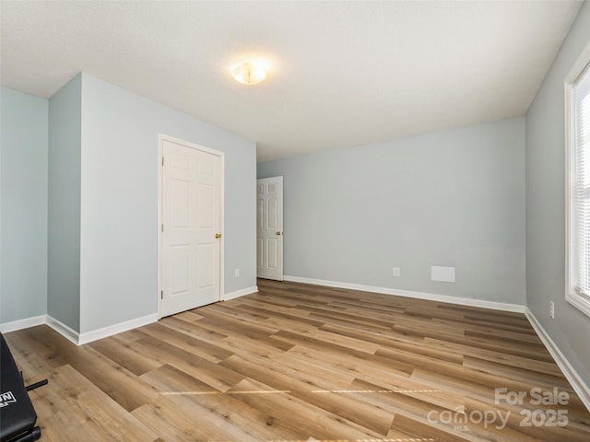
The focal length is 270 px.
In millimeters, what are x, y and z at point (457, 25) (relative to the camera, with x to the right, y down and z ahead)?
(1159, -1395, 1954)

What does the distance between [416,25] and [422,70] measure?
64cm

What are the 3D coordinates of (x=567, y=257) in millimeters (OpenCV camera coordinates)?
(2018, 270, 2033)

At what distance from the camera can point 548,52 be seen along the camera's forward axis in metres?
2.25

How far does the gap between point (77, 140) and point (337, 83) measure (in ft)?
8.54

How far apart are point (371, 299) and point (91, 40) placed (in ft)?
14.0

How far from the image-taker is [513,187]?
361 cm

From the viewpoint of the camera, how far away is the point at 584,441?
4.59 ft

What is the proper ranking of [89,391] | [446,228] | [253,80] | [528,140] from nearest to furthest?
1. [89,391]
2. [253,80]
3. [528,140]
4. [446,228]

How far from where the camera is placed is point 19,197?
2.96 m

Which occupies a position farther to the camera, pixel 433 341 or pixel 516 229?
pixel 516 229

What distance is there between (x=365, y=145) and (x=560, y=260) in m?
3.16

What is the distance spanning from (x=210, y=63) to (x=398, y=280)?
3914mm

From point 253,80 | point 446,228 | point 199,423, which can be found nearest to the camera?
point 199,423

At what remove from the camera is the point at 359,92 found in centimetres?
294

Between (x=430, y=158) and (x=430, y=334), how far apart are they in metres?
2.63

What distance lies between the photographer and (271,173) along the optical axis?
598 cm

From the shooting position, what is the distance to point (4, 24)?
1954 mm

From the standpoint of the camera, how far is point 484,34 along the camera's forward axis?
2.04m

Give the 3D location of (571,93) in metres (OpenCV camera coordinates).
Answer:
(2.03, -0.94, 2.02)

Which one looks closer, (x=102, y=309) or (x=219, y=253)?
(x=102, y=309)

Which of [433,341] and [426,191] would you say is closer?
[433,341]

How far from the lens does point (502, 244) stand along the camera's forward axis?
145 inches
